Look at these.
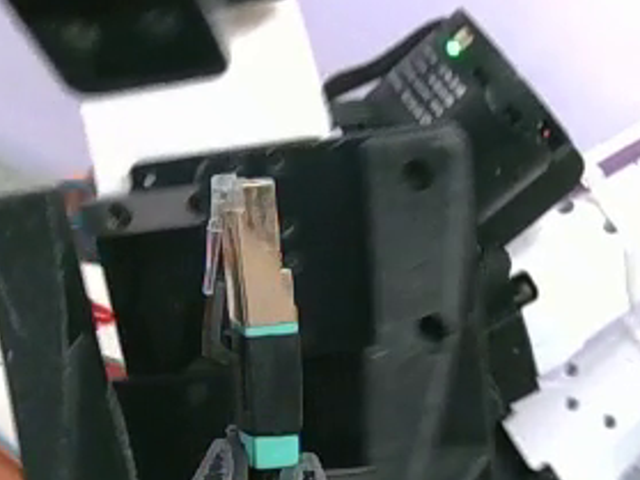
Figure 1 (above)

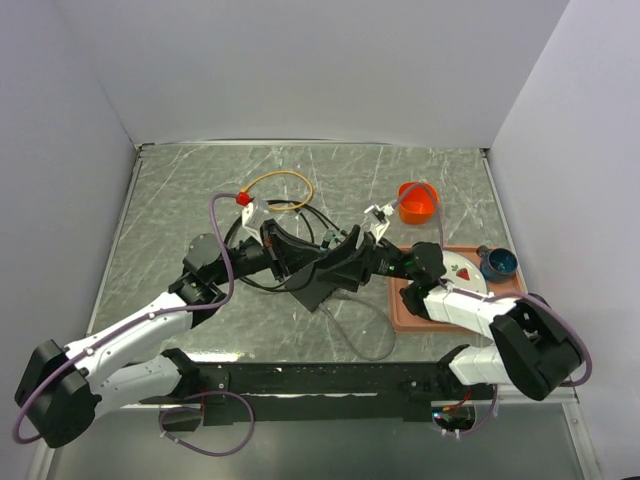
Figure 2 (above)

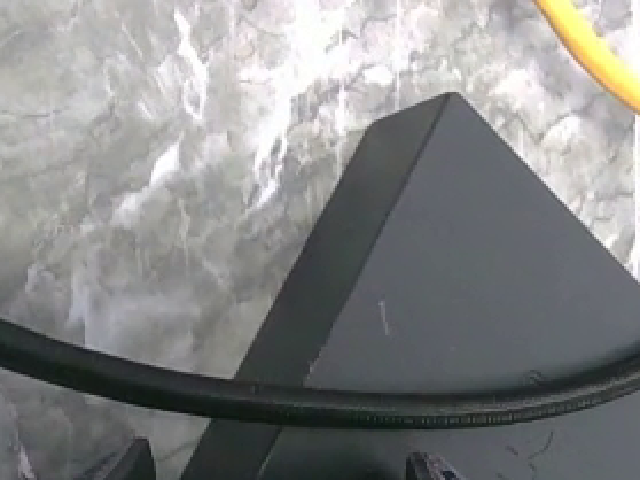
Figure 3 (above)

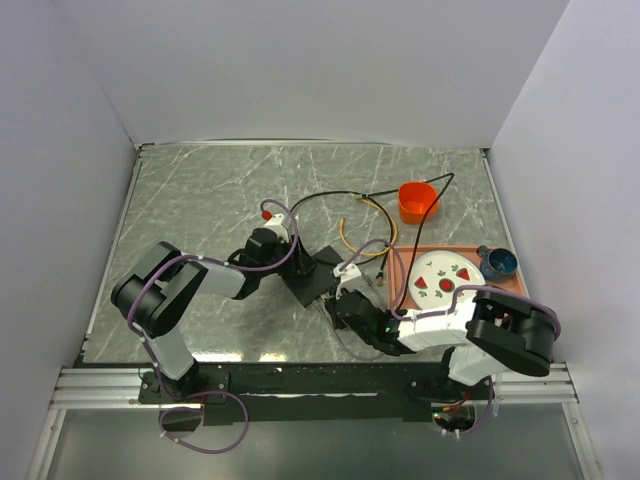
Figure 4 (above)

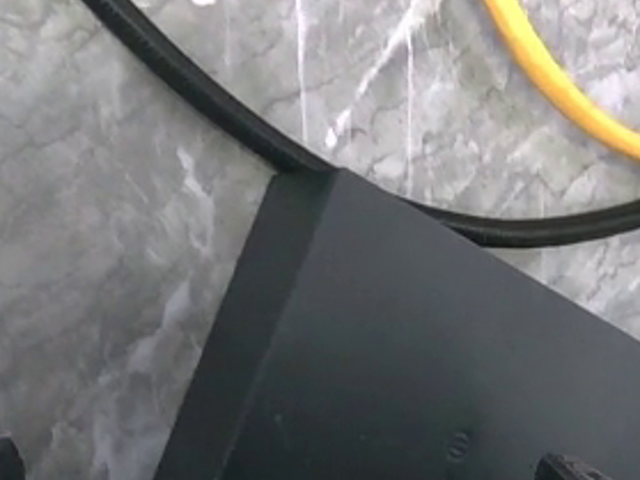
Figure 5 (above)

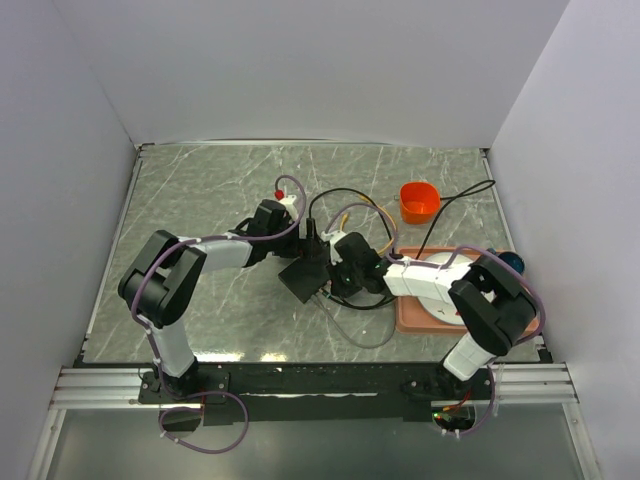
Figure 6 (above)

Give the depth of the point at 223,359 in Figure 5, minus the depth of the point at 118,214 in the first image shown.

-6.3 centimetres

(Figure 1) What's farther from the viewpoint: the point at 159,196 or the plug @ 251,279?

the point at 159,196

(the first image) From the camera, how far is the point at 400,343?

roughly 18.2 centimetres

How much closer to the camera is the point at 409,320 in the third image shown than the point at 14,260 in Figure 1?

4.8 centimetres

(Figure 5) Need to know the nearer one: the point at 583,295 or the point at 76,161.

the point at 76,161

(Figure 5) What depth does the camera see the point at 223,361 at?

roughly 15.7 centimetres

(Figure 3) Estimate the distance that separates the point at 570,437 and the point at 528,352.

roughly 2.0 centimetres

